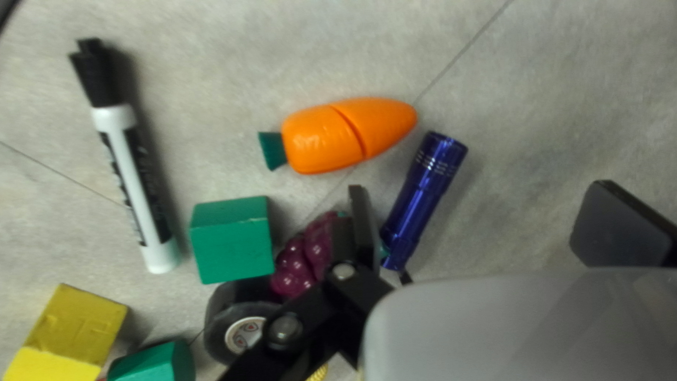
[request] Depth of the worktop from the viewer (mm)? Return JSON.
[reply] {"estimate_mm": 217}
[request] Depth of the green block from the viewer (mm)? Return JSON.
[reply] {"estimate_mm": 196}
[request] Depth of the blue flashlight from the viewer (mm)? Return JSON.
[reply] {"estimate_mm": 211}
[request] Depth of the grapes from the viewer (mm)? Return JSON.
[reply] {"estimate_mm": 209}
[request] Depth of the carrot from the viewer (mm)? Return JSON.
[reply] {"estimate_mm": 176}
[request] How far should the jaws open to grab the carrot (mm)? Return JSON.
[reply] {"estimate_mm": 31}
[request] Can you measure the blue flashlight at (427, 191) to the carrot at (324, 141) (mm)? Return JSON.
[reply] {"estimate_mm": 70}
